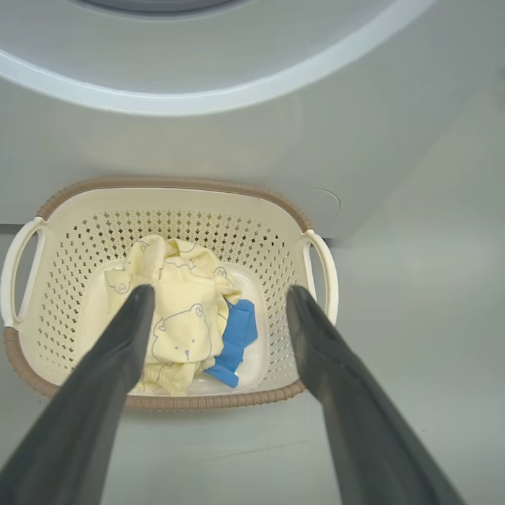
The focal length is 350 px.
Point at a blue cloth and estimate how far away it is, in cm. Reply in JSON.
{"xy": [240, 334], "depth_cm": 41.4}
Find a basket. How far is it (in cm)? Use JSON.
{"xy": [234, 218], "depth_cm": 41.9}
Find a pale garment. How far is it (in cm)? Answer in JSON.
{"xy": [172, 264], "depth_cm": 36.1}
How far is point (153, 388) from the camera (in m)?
0.363
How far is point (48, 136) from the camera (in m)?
0.325
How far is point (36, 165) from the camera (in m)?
0.359
